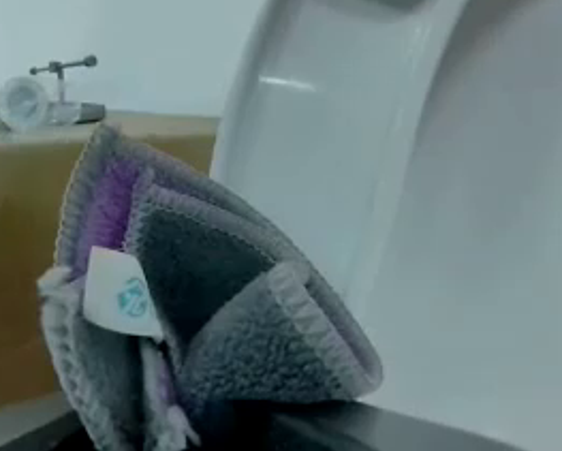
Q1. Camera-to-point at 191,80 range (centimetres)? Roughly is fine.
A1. Its depth is about 37 cm.

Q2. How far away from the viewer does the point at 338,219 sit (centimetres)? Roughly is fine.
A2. Close to 10 cm.

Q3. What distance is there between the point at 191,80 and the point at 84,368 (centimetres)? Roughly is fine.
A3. About 38 cm.

